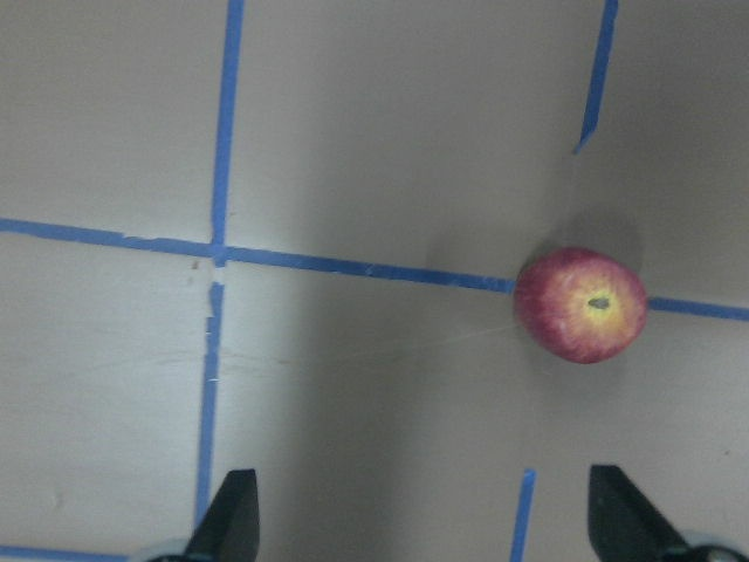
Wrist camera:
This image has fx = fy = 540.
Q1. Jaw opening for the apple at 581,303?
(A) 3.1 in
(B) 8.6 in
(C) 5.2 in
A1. (A) 3.1 in

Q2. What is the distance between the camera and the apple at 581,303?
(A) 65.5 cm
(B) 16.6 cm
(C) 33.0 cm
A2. (C) 33.0 cm

